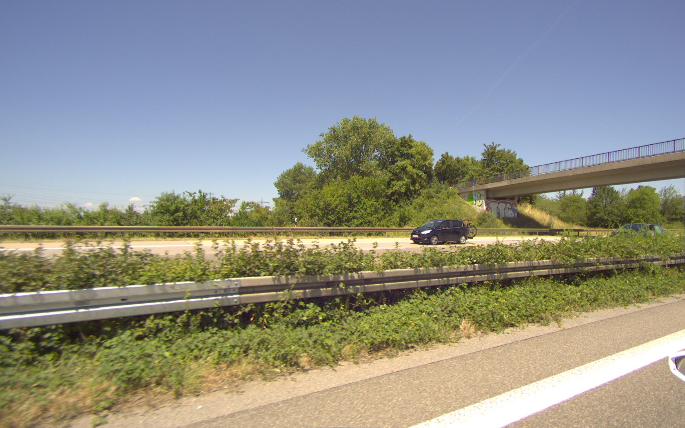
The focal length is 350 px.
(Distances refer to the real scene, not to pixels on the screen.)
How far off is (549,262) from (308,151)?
47469 millimetres

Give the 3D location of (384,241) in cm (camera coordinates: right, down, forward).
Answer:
(229, 140, 2058)

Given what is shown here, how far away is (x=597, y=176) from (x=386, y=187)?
20984 mm

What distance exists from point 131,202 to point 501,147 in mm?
51012

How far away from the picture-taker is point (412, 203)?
4966 centimetres

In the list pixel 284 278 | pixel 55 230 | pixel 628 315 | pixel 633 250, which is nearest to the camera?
pixel 284 278

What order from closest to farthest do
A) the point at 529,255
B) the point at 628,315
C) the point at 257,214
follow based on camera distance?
the point at 628,315 < the point at 529,255 < the point at 257,214

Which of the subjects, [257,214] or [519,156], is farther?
[519,156]

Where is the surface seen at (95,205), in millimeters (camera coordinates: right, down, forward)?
(-15088, -623, 21253)

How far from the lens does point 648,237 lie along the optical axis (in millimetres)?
10140

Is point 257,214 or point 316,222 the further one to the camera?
point 316,222

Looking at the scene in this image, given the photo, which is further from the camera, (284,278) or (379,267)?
(379,267)

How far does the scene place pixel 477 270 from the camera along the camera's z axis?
6313 mm

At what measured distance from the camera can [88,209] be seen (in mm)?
20908

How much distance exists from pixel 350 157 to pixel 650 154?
33.8 metres

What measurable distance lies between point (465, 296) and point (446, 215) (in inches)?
1523

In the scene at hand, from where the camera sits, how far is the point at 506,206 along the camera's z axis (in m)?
47.7

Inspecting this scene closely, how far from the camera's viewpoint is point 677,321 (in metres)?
5.23

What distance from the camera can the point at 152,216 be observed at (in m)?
22.1

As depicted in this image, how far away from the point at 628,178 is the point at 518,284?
116 ft

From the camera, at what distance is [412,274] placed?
18.0 ft

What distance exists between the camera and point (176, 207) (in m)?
23.2

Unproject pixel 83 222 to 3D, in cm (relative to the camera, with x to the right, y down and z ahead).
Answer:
(-1509, 29, 2027)
